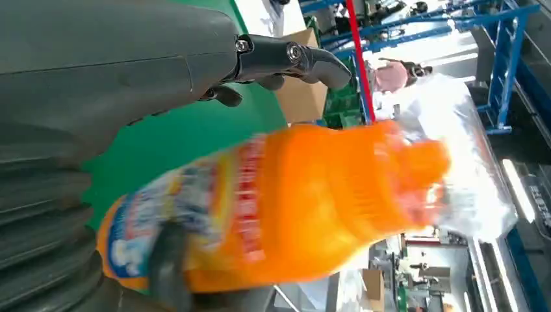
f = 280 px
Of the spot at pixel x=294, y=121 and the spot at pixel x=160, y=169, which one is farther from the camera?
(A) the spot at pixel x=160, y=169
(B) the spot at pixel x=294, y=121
B
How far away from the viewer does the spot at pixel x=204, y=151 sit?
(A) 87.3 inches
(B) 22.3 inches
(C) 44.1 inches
B
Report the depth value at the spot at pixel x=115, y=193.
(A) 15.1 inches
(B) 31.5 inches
A
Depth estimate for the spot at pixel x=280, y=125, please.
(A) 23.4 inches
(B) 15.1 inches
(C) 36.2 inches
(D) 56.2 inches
C
